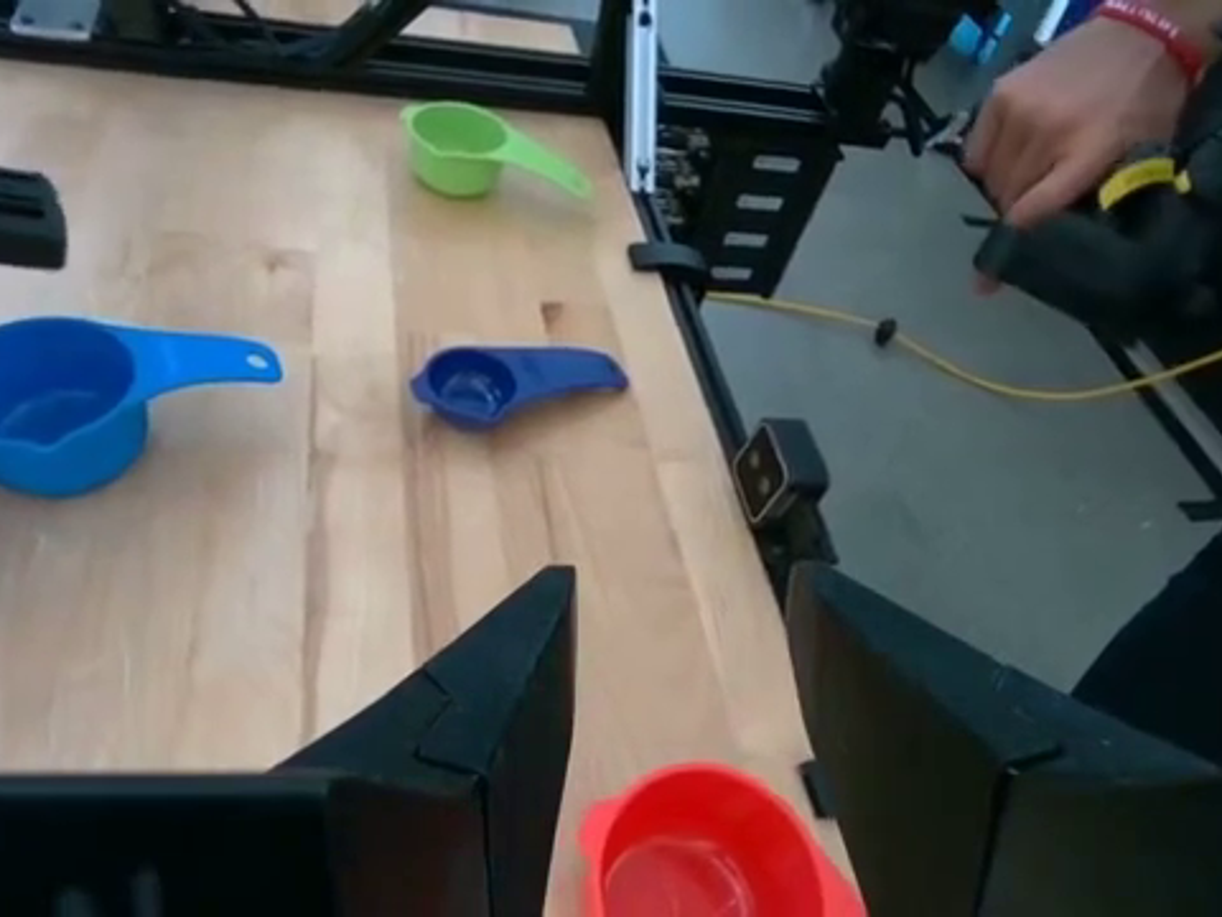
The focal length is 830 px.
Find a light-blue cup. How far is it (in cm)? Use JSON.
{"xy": [42, 390], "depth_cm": 39.8}
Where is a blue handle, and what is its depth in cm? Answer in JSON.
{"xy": [184, 357], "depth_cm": 38.7}
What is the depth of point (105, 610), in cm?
35.0
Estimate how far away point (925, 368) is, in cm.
197.8
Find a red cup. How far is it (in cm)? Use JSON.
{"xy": [698, 844], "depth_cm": 33.1}
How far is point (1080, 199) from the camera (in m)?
0.335
